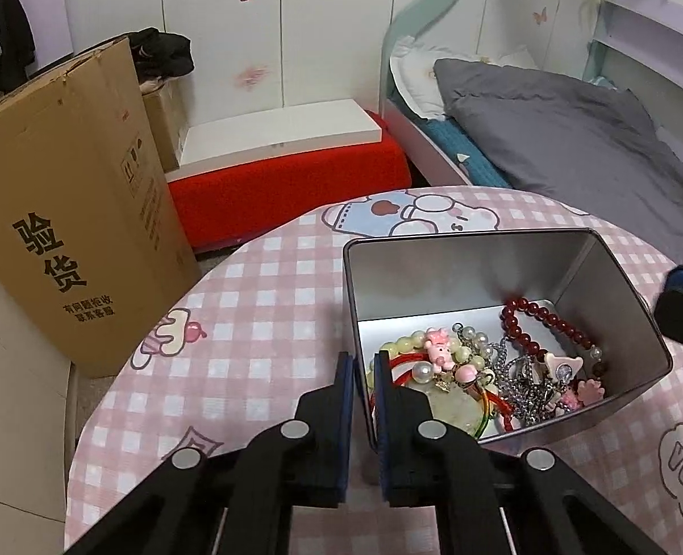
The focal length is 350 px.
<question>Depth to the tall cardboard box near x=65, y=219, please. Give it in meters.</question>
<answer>0.51</answer>
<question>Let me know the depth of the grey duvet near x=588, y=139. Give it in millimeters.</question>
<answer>807</answer>
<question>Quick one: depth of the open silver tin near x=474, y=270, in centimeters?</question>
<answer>17</answer>
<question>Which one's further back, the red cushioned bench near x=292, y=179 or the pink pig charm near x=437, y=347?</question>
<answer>red cushioned bench</answer>
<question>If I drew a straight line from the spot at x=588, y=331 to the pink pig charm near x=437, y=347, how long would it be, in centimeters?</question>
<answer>9</answer>
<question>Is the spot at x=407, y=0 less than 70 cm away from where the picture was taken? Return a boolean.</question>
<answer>False</answer>
